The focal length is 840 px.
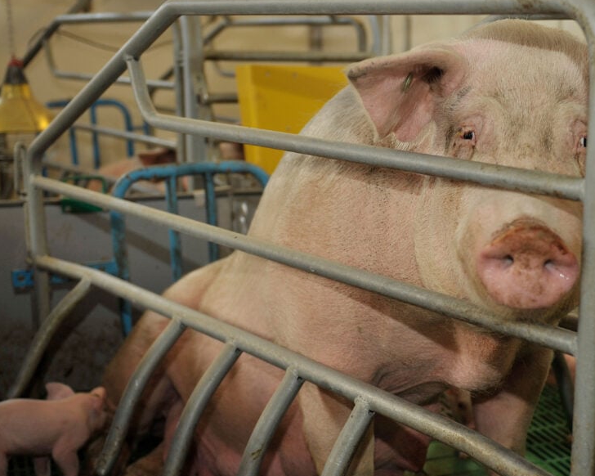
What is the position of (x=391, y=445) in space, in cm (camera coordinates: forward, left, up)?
(209, -24, -52)

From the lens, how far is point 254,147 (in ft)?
12.0

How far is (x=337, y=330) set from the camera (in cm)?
183

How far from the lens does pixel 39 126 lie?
4.26 metres

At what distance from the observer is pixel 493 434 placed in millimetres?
2013

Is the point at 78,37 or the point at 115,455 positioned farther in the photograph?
the point at 78,37

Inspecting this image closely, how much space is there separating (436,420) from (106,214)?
2.01 meters

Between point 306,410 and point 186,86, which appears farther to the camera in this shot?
point 186,86

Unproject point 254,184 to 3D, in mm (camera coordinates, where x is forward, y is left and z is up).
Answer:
(4310, 220, 274)

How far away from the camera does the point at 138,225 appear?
319 centimetres

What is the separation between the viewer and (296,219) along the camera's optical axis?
76.1 inches

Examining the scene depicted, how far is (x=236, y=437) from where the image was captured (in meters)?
2.26

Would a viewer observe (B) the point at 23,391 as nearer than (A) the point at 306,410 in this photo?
No

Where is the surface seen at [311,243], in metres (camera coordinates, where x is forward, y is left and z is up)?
(1.88, -0.03, -0.01)

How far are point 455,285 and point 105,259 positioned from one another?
1.89 meters

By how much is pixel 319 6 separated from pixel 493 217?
0.47 metres

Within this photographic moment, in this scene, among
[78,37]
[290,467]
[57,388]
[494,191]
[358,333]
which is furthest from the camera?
[78,37]

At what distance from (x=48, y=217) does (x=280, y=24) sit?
89.4 inches

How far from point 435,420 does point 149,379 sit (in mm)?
1223

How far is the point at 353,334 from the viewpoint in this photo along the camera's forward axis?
1.81 m

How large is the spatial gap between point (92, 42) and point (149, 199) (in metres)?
4.18

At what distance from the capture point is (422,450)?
213 cm

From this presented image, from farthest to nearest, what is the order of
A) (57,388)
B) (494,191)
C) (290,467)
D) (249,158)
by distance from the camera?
1. (249,158)
2. (57,388)
3. (290,467)
4. (494,191)
